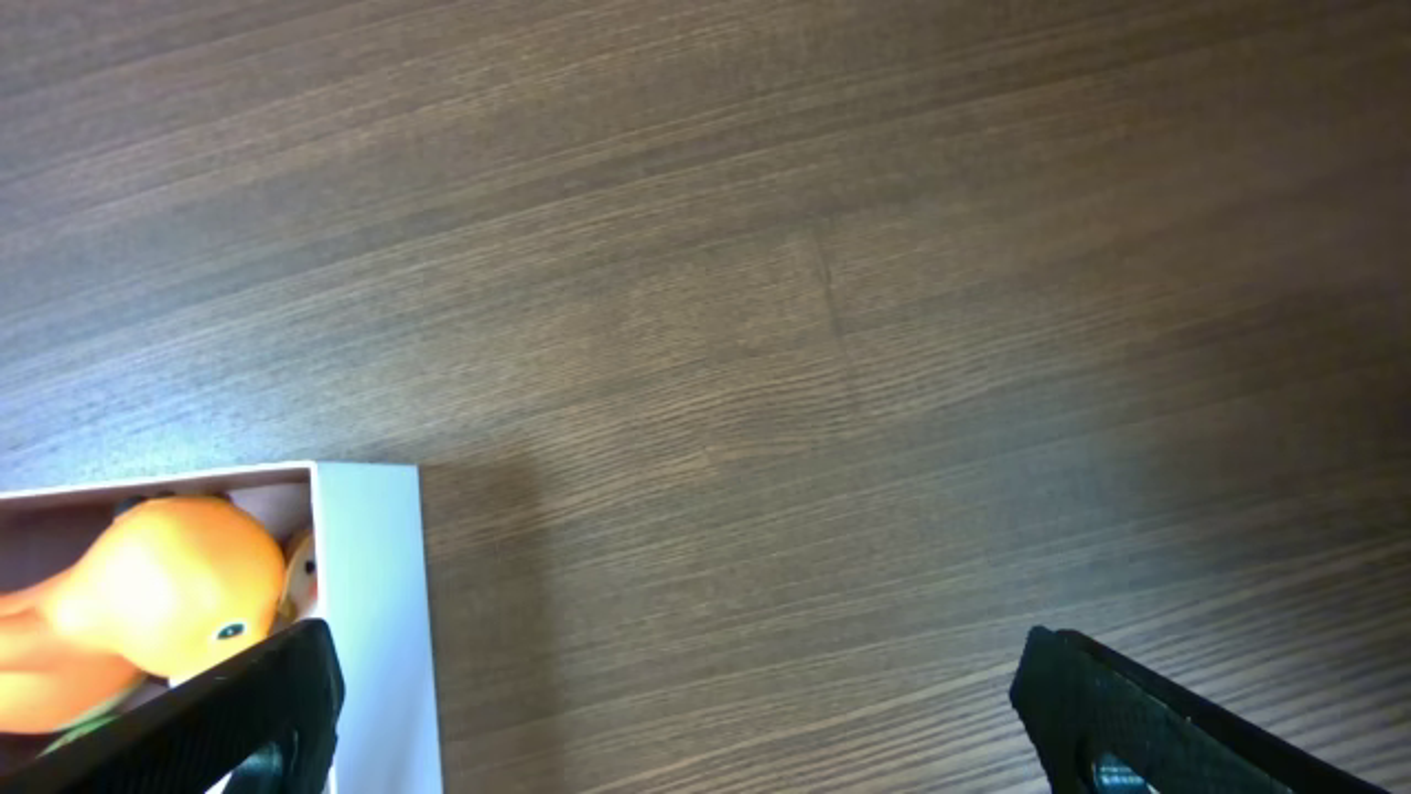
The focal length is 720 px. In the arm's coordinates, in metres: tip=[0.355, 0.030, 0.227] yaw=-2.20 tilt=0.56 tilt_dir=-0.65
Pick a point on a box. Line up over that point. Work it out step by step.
Box: pixel (356, 499)
Spot straight below the gripper: (694, 540)
Error right in the image ≈ -0.129 m
Error up in the image ≈ 0.019 m
Image right, in the arm's axes = (cos(yaw), sin(yaw)) = (cos(-2.20), sin(-2.20)) = (-0.589, -0.808)
Image up, in the arm's axes = (-sin(yaw), cos(yaw)) = (0.808, -0.589)
Move = error right * image right + error up * image up = -0.129 * (-0.589, -0.808) + 0.019 * (0.808, -0.589) = (0.091, 0.093) m
Goal = tip + move = (0.355, 0.030) + (0.091, 0.093) = (0.446, 0.123) m
Length of the move = sqrt(0.091^2 + 0.093^2) = 0.130 m
Lined up before moving (within 0.02 m)? 0.130 >= 0.02, so no
